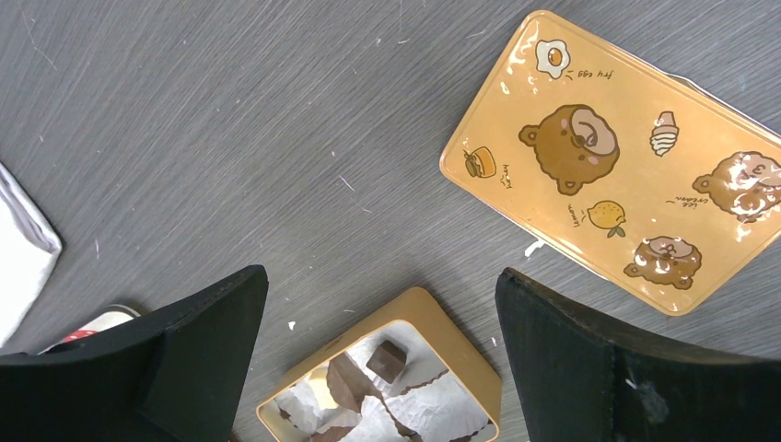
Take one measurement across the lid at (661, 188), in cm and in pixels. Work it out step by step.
True size ≈ 18.8 cm
Endpoints: (486, 82), (762, 250)
Apparent size = √((762 − 486)² + (250 − 82)²) = 323 px
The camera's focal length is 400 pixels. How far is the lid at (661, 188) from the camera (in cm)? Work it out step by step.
Depth = focal length × true size ÷ apparent size = 400 × 18.8 ÷ 323 = 23.3 cm
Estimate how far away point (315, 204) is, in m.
0.33
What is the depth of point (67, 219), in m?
0.43
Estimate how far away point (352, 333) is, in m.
0.33
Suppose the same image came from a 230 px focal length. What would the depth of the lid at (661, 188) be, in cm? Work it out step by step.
Depth = focal length × true size ÷ apparent size = 230 × 18.8 ÷ 323 = 13.4 cm
